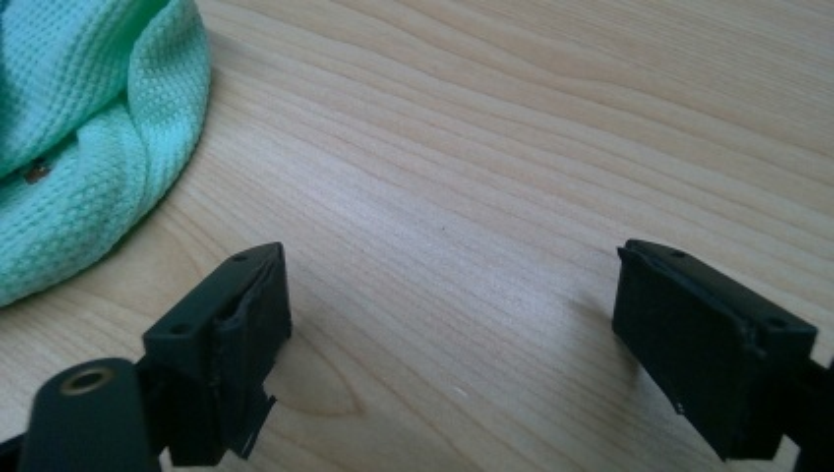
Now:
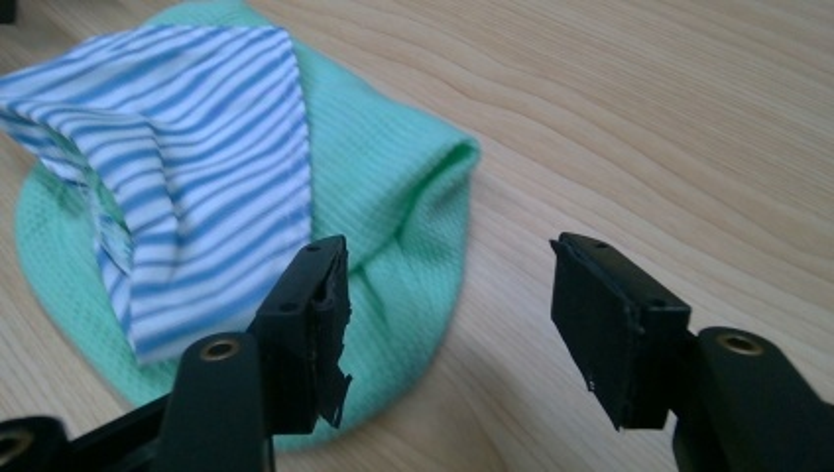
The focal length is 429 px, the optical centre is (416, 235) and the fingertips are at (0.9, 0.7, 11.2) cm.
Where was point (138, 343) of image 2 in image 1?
out of view
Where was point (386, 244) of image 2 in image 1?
[105, 109]
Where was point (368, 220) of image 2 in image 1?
[65, 75]
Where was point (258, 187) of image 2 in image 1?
out of view
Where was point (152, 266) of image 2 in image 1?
out of view
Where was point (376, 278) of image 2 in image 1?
[85, 140]
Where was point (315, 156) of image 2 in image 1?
[8, 20]
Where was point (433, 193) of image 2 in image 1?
[144, 45]
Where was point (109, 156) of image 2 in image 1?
out of view
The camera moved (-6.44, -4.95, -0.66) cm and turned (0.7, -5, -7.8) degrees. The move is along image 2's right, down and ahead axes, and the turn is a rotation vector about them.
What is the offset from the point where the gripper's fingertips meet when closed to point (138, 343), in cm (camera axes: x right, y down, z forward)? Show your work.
Match in image 1: out of view, so can't triangulate
Estimated depth ~ 11.8 cm
Right of the camera = (x - centre x) * depth / focal length = (138 - 416) * 11.8 / 429 = -7.6 cm
Down from the camera = (y - centre y) * depth / focal length = (343 - 235) * 11.8 / 429 = 3.0 cm
Offset = (right, down, depth) - fingertips = (-7.6, 3.0, 11.8) - (0.9, 0.7, 11.2) = (-8.5, 2.3, 0.6) cm
Would closing now pinch that exact spot? no
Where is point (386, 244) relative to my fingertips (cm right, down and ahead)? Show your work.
Match in image 1: (105, 109)
Lens distortion: small
Corrected for the turn = (105, 109) rotated by (-0.7, 5, 7.8) degrees = (178, 85)
Shift in x = 178 - 386 = -208 px
Pixels from centre = 178 - 416 = -238 px
Depth = (focal length * move right - pixels from centre * move ahead) / shift = (429 * (-6.44) - (-238) * (-0.66)) / (-208) = (-2762.76 - 157.08) / (-208) = -2919.84 / (-208) = 14.0 cm
Right of the camera = (x - centre x) * depth / focal length = (386 - 416) * 14.0 / 429 = -1.0 cm
Down from the camera = (y - centre y) * depth / focal length = (244 - 235) * 14.0 / 429 = 0.3 cm
Offset = (right, down, depth) - fingertips = (-1.0, 0.3, 14.0) - (0.9, 0.7, 11.2) = (-1.9, -0.4, 2.8) cm
Would closing now pinch that exact spot? no
